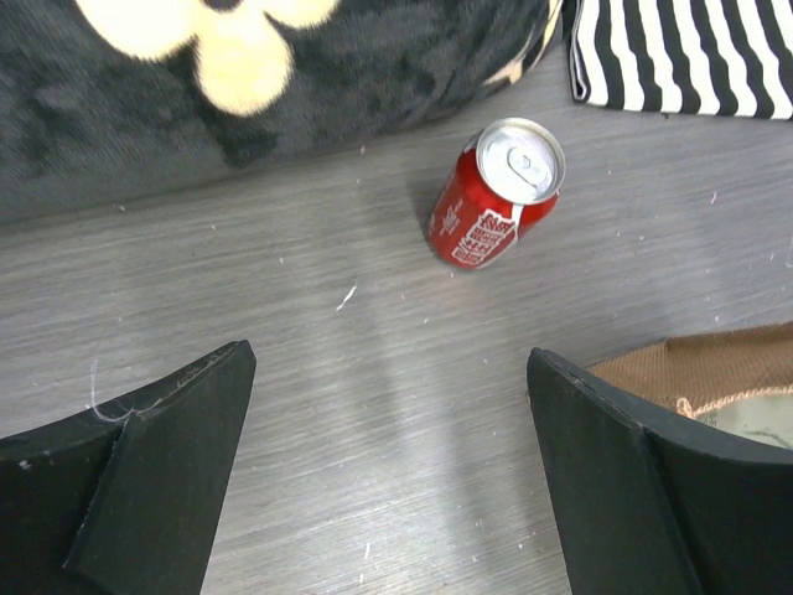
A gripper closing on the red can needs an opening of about 2.3 inches.
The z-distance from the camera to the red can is 10.8 inches.
